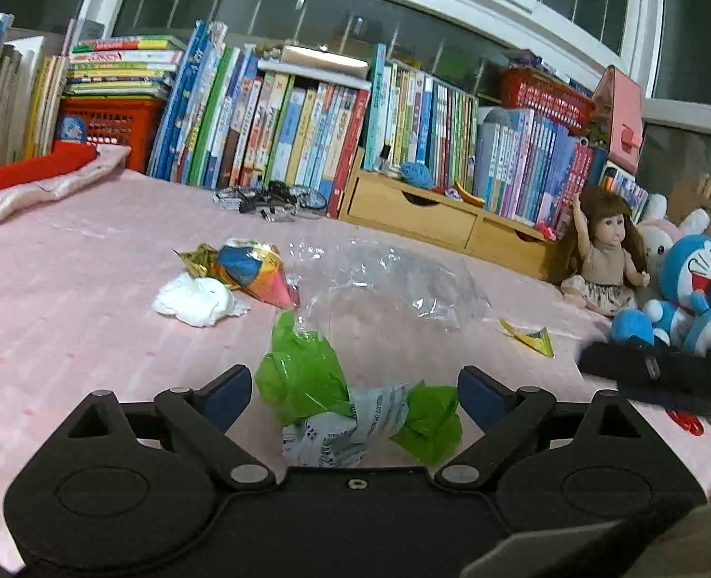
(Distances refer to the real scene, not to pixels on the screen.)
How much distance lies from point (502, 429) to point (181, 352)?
0.187 m

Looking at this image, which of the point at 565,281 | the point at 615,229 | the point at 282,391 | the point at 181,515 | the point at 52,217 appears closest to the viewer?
the point at 181,515

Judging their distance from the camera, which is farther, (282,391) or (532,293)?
(532,293)

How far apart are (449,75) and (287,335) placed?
867mm

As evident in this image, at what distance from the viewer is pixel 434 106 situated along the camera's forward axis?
24.14 inches

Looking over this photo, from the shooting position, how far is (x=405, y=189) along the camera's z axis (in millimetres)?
614

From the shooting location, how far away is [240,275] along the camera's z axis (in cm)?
26.0

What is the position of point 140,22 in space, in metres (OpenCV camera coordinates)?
(-0.577, -0.708, 0.634)

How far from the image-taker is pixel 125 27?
608mm

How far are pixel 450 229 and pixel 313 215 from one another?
250 millimetres

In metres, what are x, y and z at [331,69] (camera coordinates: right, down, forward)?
(-0.043, -0.384, 0.550)

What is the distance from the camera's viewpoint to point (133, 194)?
0.423 m

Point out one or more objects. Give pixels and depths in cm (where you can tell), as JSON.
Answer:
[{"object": "pink tablecloth", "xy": [70, 325], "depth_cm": 17.6}, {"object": "white tissue wad", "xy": [196, 302], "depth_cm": 22.0}, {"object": "yellow-green folded paper", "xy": [528, 338], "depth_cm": 35.3}, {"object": "doll", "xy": [605, 253], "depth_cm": 56.5}, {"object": "clear plastic bag", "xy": [392, 286]}, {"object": "colourful foil wrapper", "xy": [249, 268], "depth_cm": 26.1}]

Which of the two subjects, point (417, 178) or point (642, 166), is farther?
point (642, 166)

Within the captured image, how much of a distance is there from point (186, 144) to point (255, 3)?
47.4cm

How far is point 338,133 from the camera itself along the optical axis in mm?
587

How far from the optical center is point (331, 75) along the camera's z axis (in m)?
0.540

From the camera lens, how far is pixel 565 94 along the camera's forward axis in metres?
0.585
